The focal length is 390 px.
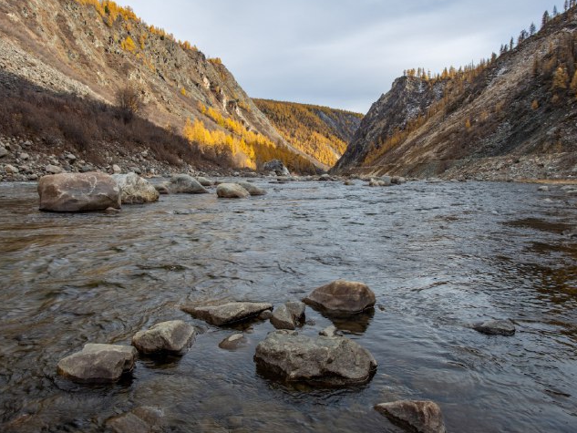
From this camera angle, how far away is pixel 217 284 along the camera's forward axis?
5.69 metres

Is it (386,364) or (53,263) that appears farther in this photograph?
(53,263)

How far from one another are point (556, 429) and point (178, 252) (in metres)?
6.46

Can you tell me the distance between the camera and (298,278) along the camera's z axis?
6.14 metres

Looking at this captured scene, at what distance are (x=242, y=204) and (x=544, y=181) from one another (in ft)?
111

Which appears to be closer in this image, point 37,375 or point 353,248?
point 37,375

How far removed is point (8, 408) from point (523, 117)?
72.3 m

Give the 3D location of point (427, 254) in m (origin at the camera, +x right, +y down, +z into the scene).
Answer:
(2.84, 0.78, 7.85)

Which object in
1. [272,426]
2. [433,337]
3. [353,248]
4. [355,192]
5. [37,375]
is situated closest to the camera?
[272,426]

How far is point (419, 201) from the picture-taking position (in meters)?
19.7

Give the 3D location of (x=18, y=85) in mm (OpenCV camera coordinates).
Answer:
(-22958, -11148, 32917)

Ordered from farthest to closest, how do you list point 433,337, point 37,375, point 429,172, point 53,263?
point 429,172 > point 53,263 > point 433,337 > point 37,375

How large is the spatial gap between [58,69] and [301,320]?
61814 mm

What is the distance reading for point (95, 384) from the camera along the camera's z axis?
2989 millimetres

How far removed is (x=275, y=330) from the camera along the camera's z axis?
161 inches

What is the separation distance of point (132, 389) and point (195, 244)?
216 inches

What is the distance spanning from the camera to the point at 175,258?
7107 millimetres

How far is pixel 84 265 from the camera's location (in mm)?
6328

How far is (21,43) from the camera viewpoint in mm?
48867

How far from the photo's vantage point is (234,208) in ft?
49.6

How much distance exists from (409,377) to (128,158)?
3338 cm

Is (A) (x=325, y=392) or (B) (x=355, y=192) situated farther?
(B) (x=355, y=192)

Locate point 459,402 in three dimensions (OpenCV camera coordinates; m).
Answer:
(1.30, 1.41, 2.89)
